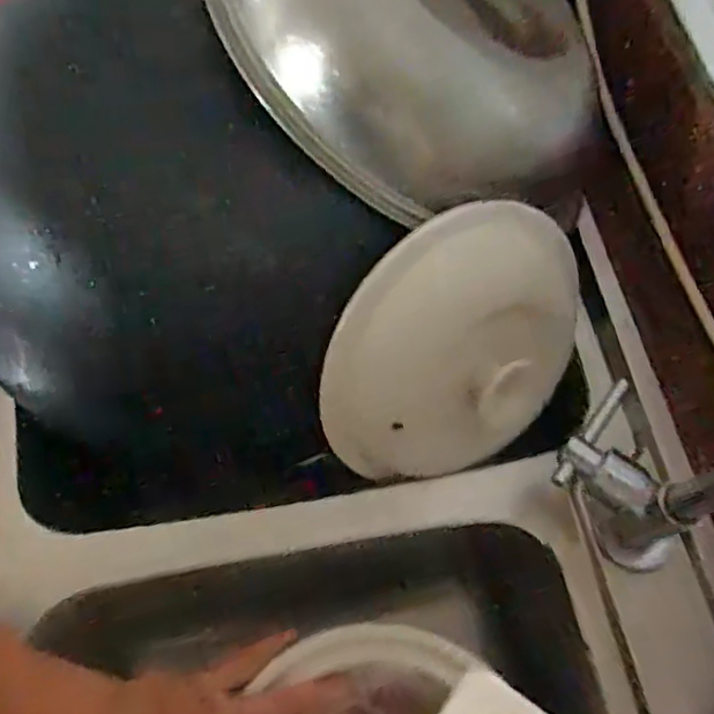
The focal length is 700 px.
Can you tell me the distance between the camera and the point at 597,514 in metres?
0.40

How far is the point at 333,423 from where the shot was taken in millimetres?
390

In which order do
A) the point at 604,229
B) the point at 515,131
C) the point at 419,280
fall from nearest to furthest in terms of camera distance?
1. the point at 419,280
2. the point at 515,131
3. the point at 604,229

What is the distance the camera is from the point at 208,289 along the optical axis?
1.375 feet

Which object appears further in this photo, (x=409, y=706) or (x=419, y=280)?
(x=409, y=706)

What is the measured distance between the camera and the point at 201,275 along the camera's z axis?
418mm

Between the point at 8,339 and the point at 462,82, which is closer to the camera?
the point at 462,82

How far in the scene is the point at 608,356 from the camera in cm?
48.0

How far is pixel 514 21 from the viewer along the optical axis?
1.253 feet

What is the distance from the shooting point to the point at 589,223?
47.4 cm

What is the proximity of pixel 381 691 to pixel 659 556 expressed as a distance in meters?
0.18

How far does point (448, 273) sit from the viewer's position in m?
0.36

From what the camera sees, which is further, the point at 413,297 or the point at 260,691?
the point at 260,691

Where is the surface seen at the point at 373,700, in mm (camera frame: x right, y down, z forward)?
(10, 210, 430)

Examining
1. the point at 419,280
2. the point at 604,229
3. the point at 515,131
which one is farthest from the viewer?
the point at 604,229

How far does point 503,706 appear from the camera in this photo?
15.7 cm

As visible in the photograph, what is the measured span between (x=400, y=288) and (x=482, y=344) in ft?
0.18

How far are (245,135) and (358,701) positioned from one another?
33.8 cm

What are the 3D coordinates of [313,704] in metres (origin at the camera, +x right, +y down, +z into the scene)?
(-0.026, 0.210, 0.425)

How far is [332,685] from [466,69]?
366 mm

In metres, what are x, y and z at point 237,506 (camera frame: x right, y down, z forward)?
(-0.071, 0.088, 0.415)

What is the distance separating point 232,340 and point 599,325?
24.6cm
